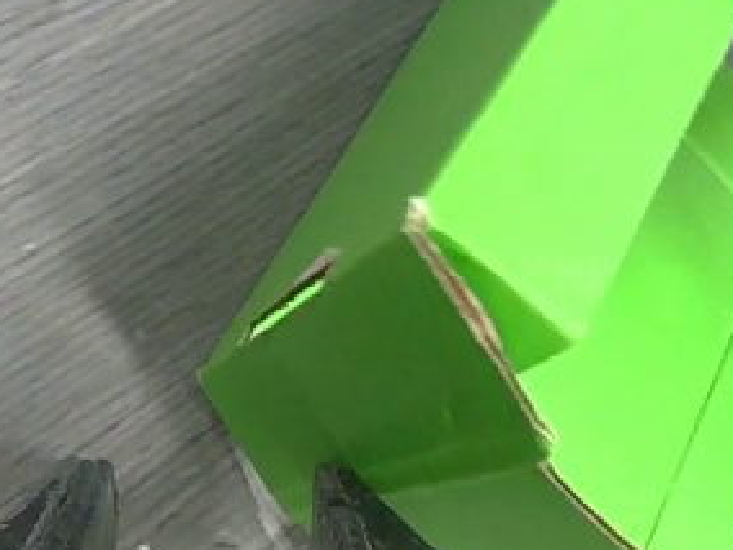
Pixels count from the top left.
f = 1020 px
So which is further, the point at 305,117 or the point at 509,455?
the point at 305,117
So which is further, the point at 99,94 or the point at 316,120?
the point at 316,120
So which is further, the point at 241,419 or the point at 582,256?
the point at 241,419
What's the camera depth reading for the point at 641,468?
roughly 0.224 m
What is the distance between the point at 316,120 and the point at 99,94, measured point to point?
roughly 0.044 m
